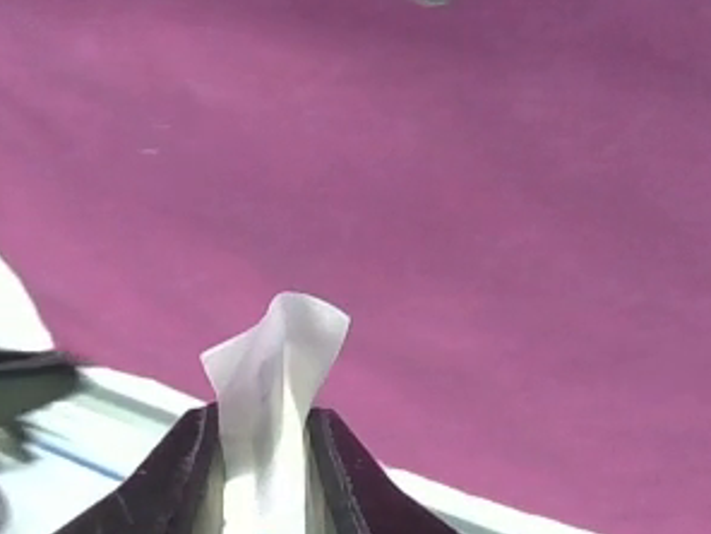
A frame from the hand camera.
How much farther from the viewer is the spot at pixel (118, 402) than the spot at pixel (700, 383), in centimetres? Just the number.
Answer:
20.1
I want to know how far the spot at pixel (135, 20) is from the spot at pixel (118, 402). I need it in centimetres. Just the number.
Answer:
25.0
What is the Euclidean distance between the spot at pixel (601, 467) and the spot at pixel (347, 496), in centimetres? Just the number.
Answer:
20.0
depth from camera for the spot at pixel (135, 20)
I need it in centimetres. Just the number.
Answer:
23.1
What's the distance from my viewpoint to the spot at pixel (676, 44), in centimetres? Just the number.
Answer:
17.6
